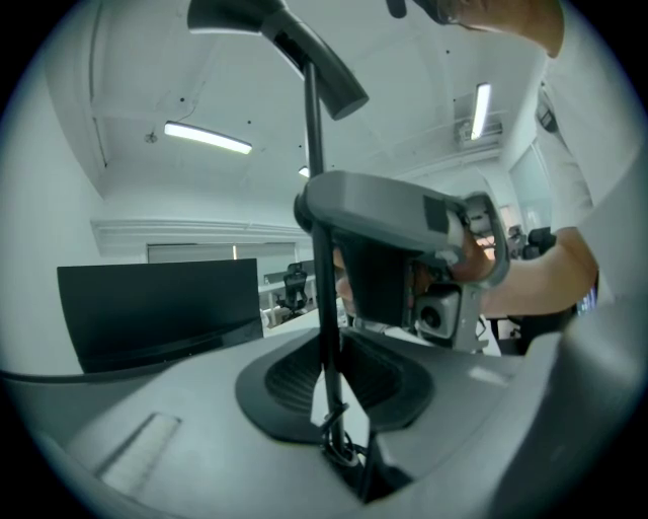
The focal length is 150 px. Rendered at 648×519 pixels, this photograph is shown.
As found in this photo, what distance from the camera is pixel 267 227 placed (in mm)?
3107

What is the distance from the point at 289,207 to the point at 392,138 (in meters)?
3.030

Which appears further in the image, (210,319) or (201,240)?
(201,240)

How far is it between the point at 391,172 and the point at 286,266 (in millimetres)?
3867

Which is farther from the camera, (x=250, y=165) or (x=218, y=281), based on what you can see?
(x=250, y=165)

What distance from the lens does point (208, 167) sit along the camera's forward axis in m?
2.390

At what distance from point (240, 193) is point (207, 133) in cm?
179.3

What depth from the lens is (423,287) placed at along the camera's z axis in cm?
12.6

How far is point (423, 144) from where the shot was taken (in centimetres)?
267.9

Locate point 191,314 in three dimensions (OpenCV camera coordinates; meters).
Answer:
(-0.387, 0.172, 0.344)

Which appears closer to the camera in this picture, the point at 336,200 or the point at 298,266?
the point at 336,200

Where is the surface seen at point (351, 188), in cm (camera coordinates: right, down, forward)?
(1.6, -4.1, 8.6)

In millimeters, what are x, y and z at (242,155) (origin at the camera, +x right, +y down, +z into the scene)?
(-1591, -1932, 2422)

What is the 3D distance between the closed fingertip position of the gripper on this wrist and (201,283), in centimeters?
45.7

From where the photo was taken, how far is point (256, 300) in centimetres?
52.3

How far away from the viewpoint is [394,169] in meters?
3.579

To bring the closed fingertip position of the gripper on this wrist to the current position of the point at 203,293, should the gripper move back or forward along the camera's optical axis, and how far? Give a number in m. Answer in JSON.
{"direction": "forward", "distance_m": 0.266}

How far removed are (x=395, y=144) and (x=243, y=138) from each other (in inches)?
119.78

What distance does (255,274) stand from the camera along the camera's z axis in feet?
1.722

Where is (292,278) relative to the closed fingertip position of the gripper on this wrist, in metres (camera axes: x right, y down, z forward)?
(-0.614, 0.364, 2.643)

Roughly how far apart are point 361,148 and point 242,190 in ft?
9.211

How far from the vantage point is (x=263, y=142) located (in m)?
2.287

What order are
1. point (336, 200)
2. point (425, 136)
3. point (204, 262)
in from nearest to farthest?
point (336, 200) → point (204, 262) → point (425, 136)

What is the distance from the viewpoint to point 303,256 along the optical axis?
15.083 feet

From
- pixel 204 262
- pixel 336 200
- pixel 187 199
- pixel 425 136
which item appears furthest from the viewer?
pixel 425 136

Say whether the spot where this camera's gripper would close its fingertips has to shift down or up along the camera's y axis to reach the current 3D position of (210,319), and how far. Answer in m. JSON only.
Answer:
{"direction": "down", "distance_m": 0.146}

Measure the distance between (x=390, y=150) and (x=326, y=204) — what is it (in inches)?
157.04
